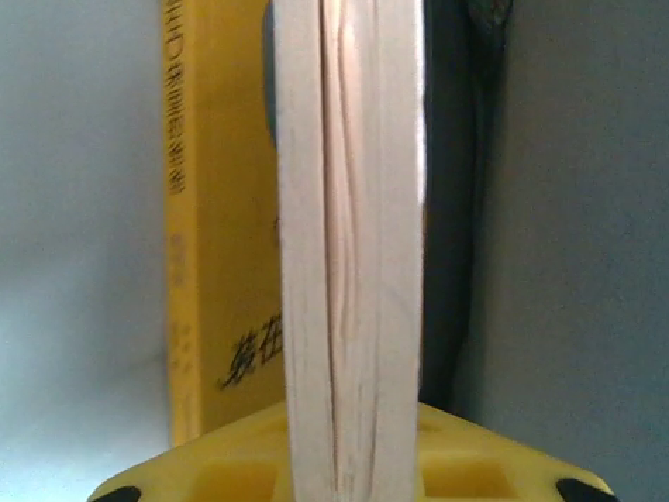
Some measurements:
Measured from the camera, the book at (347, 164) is 5 cm away.
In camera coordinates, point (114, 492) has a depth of 6 cm.
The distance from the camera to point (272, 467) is 7 cm.
